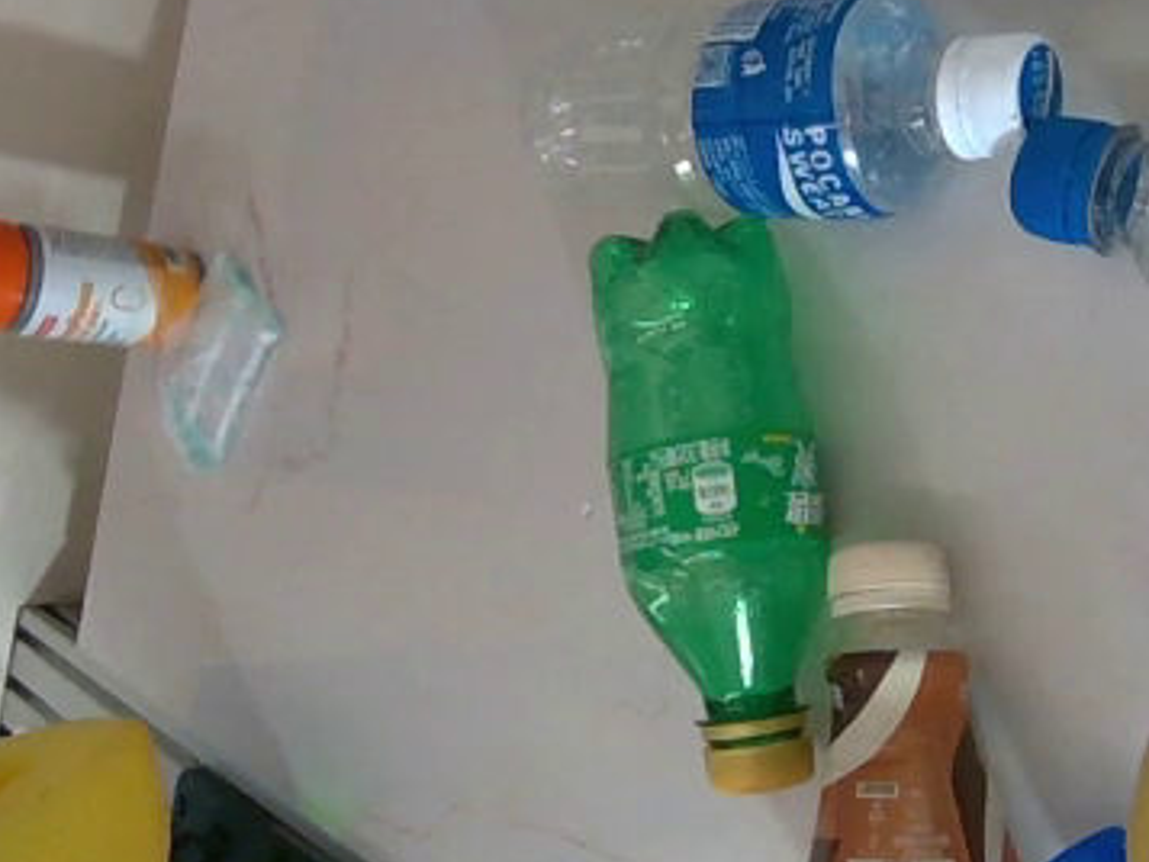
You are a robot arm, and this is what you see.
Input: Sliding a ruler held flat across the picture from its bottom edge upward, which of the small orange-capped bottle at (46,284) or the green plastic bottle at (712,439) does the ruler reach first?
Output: the green plastic bottle
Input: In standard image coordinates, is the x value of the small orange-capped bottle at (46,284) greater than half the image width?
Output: no
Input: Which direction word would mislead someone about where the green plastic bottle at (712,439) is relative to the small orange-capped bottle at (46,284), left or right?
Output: left
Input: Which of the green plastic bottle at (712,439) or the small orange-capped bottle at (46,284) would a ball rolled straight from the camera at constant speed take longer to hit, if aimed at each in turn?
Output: the small orange-capped bottle
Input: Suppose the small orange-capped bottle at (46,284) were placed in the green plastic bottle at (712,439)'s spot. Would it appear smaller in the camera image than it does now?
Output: no
